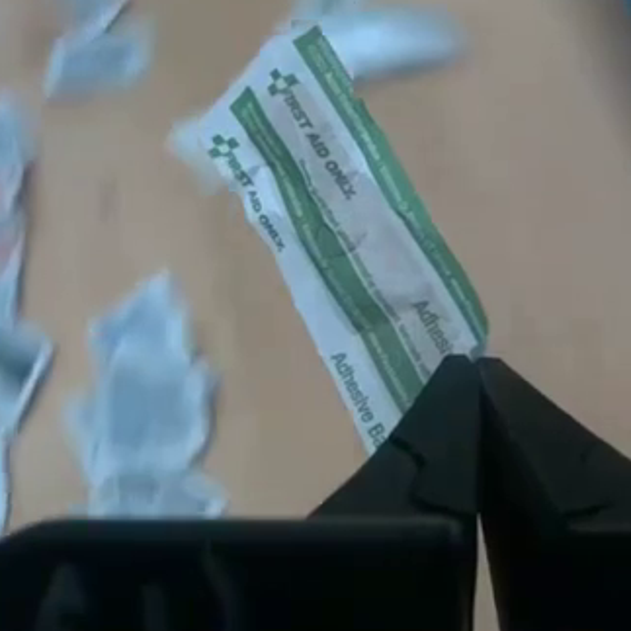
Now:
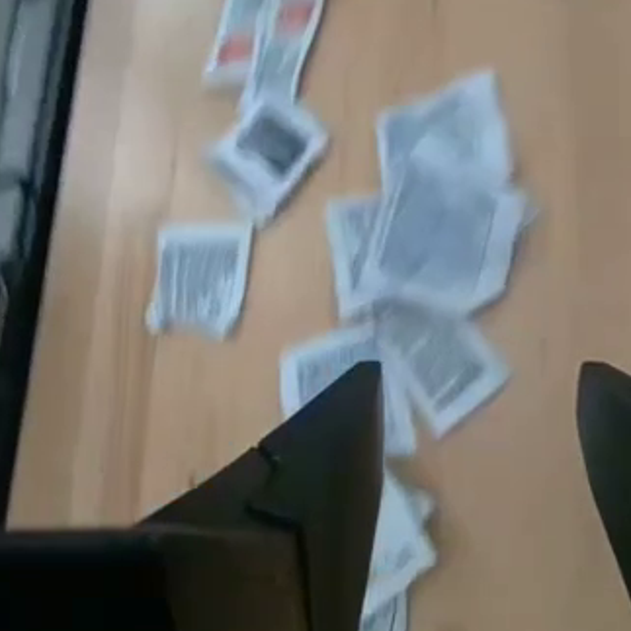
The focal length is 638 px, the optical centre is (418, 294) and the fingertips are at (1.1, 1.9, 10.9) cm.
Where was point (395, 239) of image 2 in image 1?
[117, 422]
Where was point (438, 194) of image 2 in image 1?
[143, 378]
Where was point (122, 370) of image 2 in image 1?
out of view
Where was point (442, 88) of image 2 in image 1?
[133, 292]
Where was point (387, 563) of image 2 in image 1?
out of view
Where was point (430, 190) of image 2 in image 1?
[136, 377]
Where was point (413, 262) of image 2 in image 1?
[135, 436]
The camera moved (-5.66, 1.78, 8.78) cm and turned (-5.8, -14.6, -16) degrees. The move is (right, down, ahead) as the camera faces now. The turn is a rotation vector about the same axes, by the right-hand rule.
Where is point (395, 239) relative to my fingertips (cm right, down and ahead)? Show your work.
Same point in image 1: (117, 422)
Lens distortion: small
With the camera's turn undone = (117, 422) rotated by (5.8, 14.6, 16) degrees = (286, 290)
Parallax in x = 286 - 395 = -109 px
Pixels from centre = 286 - 418 = -132 px
Depth = (focal length * move right - pixels from centre * move ahead) / parallax = (638 * (-5.66) - (-132) * 8.78) / (-109) = (-3611.08 - (-1158.96)) / (-109) = -2452.12 / (-109) = 22.5 cm
Right of the camera = (x - centre x) * depth / focal length = (395 - 418) * 22.5 / 638 = -0.8 cm
Down from the camera = (y - centre y) * depth / focal length = (239 - 294) * 22.5 / 638 = -1.9 cm
Offset = (right, down, depth) - fingertips = (-0.8, -1.9, 22.5) - (1.1, 1.9, 10.9) = (-1.9, -3.8, 11.6) cm
Would the fingertips close on that exact spot? no
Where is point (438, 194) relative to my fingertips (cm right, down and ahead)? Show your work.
Same point in image 1: (143, 378)
Lens distortion: small
With the camera's turn undone = (143, 378) rotated by (5.8, 14.6, 16) degrees = (316, 258)
Parallax in x = 316 - 438 = -122 px
Pixels from centre = 316 - 418 = -102 px
Depth = (focal length * move right - pixels from centre * move ahead) / parallax = (638 * (-5.66) - (-102) * 8.78) / (-122) = (-3611.08 - (-895.56)) / (-122) = -2715.52 / (-122) = 22.3 cm
Right of the camera = (x - centre x) * depth / focal length = (438 - 418) * 22.3 / 638 = 0.7 cm
Down from the camera = (y - centre y) * depth / focal length = (194 - 294) * 22.3 / 638 = -3.5 cm
Offset = (right, down, depth) - fingertips = (0.7, -3.5, 22.3) - (1.1, 1.9, 10.9) = (-0.4, -5.4, 11.4) cm
Would the fingertips close on that exact spot? no
